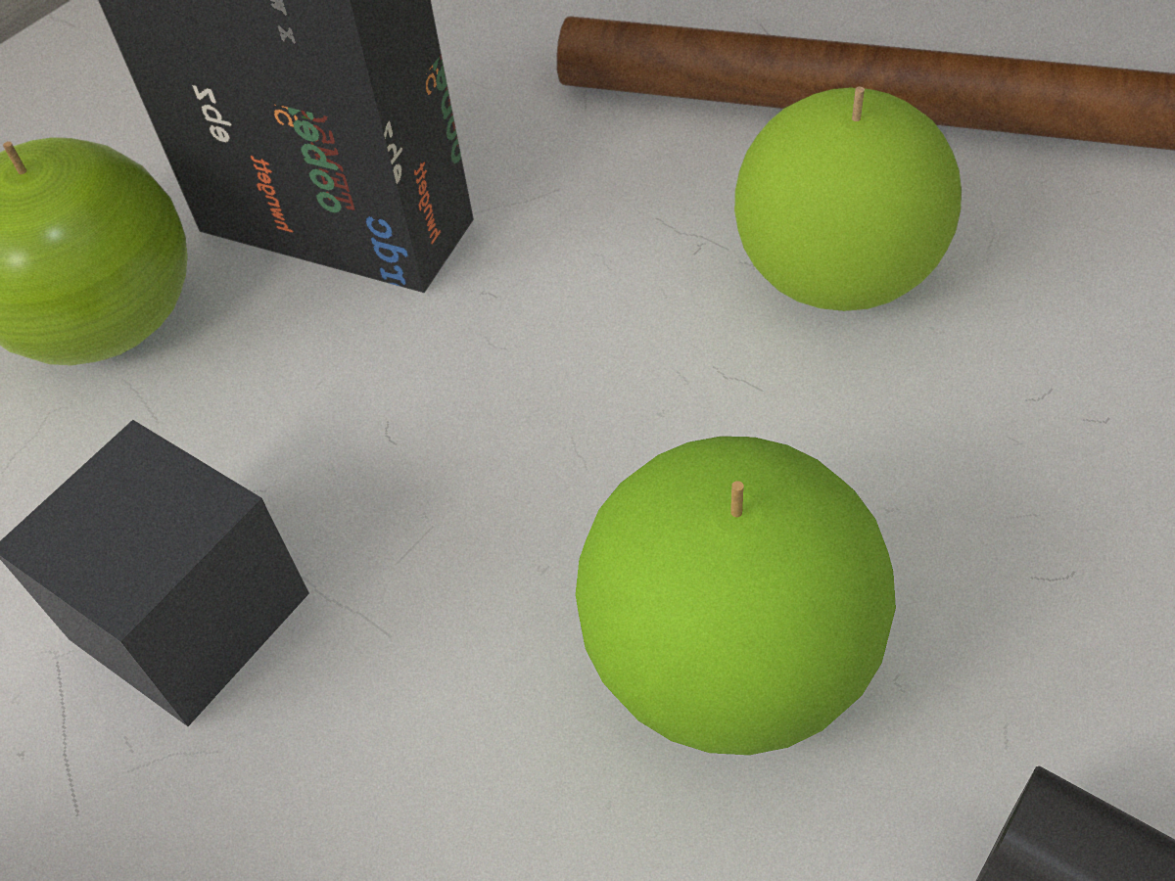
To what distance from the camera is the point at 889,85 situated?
1.415 feet

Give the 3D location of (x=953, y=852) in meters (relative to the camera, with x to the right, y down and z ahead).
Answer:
(0.086, 0.097, 0.292)

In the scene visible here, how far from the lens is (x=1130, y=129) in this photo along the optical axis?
41.8 centimetres

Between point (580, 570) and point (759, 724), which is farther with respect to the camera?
point (580, 570)

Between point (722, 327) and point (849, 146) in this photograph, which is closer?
point (849, 146)

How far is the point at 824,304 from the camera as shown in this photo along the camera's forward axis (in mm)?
377

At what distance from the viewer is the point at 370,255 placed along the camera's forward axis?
1.344ft

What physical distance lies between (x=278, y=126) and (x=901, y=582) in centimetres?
22.7

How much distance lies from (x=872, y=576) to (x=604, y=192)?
210mm

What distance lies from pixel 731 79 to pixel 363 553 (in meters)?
0.22

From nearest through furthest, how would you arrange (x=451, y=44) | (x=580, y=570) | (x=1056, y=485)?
(x=580, y=570) → (x=1056, y=485) → (x=451, y=44)

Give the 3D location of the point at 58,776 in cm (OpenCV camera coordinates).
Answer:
(-13.6, 8.7, 32.0)

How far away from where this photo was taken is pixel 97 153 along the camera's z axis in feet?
1.24

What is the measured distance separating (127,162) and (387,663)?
6.98 inches

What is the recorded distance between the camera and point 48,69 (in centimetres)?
50.7

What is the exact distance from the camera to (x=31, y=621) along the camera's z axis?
0.35 m

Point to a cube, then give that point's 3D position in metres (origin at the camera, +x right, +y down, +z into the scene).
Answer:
(158, 569), at (-0.104, 0.031, 0.300)

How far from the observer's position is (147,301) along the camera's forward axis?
0.38 meters
